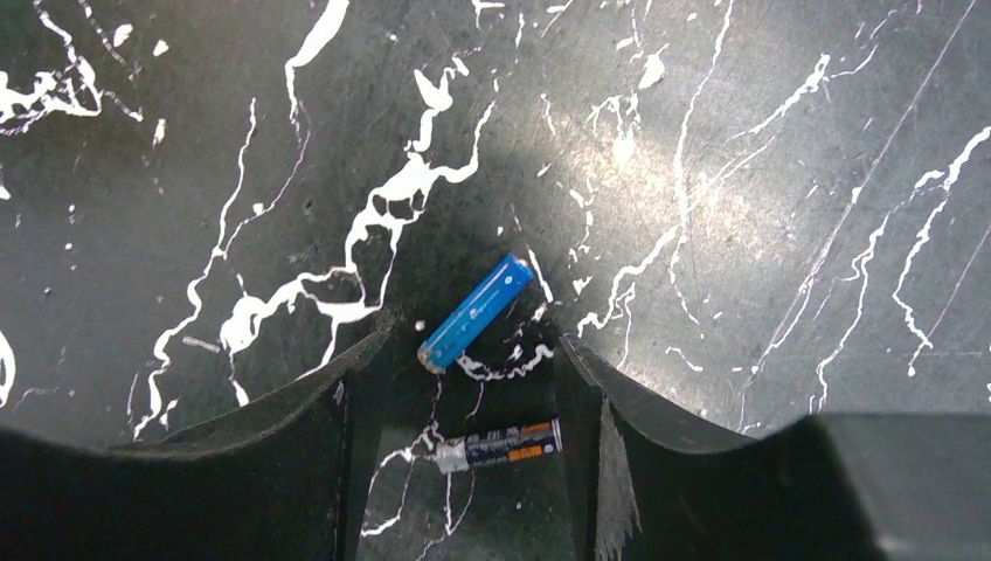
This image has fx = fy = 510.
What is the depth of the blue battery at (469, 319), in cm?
15.2
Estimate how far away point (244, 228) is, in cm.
15.7
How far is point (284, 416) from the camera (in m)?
0.084
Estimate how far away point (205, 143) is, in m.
0.153
